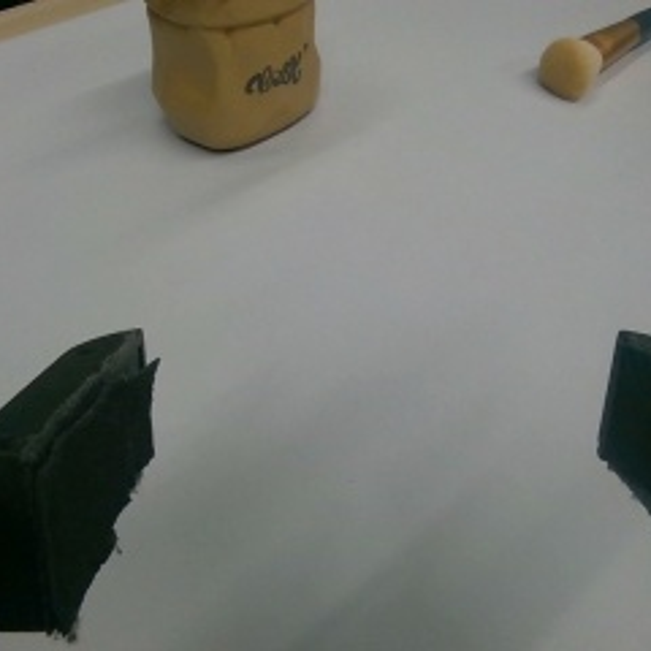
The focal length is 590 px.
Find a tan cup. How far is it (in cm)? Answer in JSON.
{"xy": [234, 50], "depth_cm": 25.3}
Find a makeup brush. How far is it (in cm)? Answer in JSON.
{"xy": [576, 58], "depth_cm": 30.8}
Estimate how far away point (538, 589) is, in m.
0.162
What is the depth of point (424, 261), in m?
0.244
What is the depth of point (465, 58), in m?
0.348
